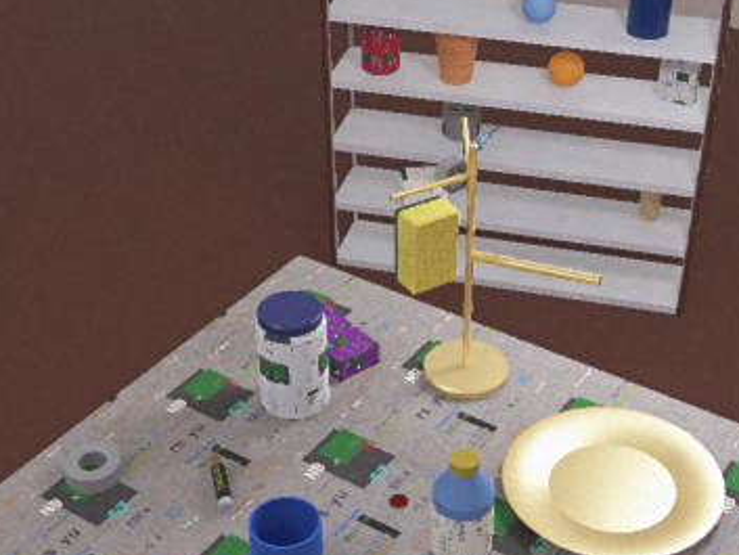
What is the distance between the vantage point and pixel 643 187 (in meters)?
2.625

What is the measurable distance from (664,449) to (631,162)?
129.0 cm

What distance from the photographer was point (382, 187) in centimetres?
290.0

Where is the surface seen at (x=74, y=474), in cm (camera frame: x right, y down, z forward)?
(-32.7, 21.8, 146.0)

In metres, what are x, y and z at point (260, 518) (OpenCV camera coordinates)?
(-0.112, 0.247, 1.341)

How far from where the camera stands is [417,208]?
1.429 m

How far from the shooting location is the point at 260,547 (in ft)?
4.249

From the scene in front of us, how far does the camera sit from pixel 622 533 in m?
1.388

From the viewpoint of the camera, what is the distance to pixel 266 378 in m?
1.531

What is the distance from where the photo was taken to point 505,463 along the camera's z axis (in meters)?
1.466

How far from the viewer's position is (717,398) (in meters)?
2.538

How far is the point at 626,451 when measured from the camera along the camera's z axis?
1.496 m

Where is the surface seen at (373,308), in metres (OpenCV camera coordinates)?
(0.006, 0.042, 1.741)
